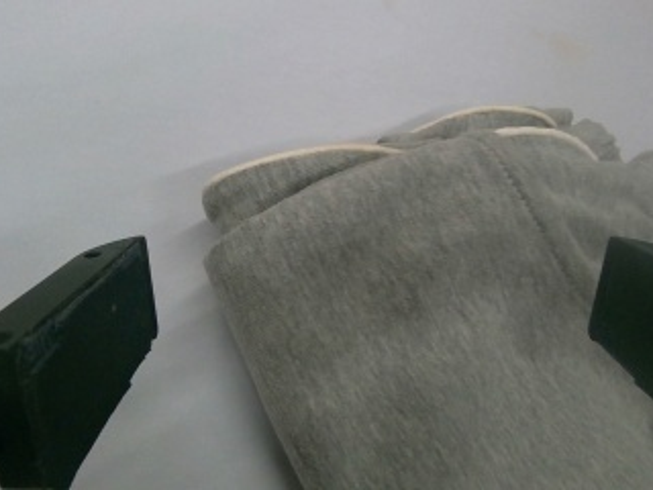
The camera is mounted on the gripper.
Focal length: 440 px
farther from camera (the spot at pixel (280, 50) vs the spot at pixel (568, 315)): spot at pixel (280, 50)
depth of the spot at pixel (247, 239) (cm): 11.5
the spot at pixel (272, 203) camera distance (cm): 12.6
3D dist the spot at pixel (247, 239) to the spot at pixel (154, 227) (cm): 4.7
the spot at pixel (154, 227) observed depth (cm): 14.4
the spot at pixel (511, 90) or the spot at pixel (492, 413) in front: spot at pixel (492, 413)
